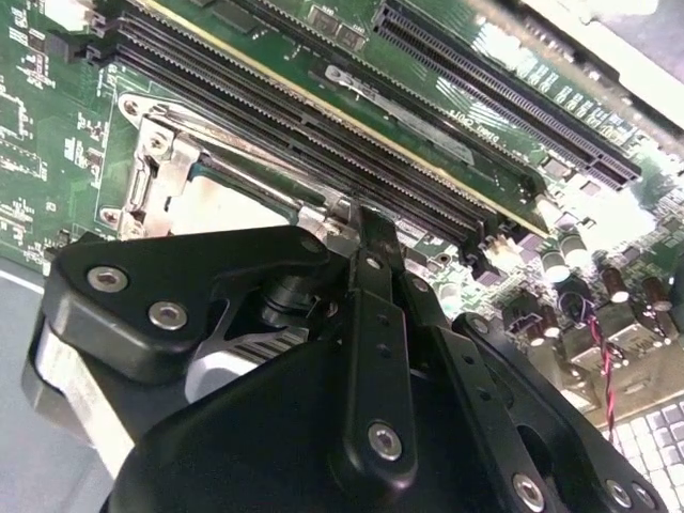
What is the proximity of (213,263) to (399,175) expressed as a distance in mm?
80

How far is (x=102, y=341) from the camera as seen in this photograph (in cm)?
6.6

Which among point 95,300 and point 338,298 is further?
point 338,298

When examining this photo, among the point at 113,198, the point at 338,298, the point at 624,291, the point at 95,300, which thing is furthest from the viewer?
the point at 113,198

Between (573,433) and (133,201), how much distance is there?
0.163 m

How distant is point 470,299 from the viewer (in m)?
0.183

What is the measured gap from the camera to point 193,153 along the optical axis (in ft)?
0.481

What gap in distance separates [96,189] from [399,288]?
5.21 inches

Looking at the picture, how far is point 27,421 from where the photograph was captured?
0.176 metres

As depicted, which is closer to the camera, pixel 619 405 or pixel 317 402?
pixel 317 402

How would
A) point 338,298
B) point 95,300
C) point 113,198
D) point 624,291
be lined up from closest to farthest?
point 95,300
point 338,298
point 624,291
point 113,198

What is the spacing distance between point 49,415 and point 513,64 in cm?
13.9

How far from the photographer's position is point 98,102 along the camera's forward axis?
146 mm

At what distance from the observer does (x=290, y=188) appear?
0.509ft

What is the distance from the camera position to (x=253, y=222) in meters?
0.161

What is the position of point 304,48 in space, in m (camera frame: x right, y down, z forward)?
(-0.010, -0.056, 0.115)

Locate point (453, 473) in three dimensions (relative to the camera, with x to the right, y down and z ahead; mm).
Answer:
(19, 37, 71)

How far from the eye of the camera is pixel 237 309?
0.098 metres

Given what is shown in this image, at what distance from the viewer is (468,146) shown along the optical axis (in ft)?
0.430

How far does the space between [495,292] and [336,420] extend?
0.129 meters

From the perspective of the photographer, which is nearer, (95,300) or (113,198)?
(95,300)

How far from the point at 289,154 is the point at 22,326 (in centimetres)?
15.8

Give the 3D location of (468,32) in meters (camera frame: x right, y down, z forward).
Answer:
(0.035, -0.061, 0.115)
